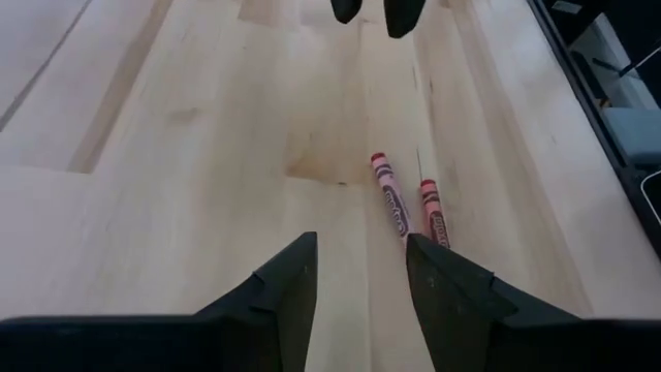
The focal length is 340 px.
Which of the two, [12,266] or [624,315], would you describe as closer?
[12,266]

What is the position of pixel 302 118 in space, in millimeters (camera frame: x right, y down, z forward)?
(-18, -41, 196)

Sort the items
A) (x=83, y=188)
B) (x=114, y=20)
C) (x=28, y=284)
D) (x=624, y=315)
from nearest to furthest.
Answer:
(x=28, y=284)
(x=83, y=188)
(x=624, y=315)
(x=114, y=20)

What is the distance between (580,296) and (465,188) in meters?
0.081

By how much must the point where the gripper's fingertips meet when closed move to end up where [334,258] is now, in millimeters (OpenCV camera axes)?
(-10, 13, 47)

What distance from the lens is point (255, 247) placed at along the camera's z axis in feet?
0.496

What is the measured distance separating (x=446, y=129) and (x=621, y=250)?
12.6 centimetres

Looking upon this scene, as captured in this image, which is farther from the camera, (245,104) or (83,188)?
(245,104)

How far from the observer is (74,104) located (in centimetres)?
16.8

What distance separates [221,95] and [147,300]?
0.378 feet

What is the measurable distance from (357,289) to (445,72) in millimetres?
181

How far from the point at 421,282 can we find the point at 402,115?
14.6 centimetres

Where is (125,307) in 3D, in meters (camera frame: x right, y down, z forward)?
(-0.081, 0.046, 0.128)

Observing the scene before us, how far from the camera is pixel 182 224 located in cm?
14.9

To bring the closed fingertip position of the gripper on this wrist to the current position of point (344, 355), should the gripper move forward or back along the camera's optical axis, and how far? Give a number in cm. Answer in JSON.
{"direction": "forward", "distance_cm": 2.7}

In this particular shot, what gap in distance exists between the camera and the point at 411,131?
21.0cm

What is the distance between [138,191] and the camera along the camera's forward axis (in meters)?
0.152

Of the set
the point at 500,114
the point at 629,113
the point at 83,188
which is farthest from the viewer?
the point at 629,113

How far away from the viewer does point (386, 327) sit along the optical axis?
146mm

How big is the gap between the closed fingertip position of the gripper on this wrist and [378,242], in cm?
5.8

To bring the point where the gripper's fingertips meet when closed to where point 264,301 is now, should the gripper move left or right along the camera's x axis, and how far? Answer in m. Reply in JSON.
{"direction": "left", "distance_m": 0.023}

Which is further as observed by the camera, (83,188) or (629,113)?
(629,113)

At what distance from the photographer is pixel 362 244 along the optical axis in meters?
0.163

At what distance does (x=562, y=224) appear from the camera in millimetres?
199

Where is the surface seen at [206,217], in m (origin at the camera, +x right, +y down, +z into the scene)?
(-0.058, 0.013, 0.153)

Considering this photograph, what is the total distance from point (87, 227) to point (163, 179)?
3.6 centimetres

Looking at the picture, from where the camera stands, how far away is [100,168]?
0.505 feet
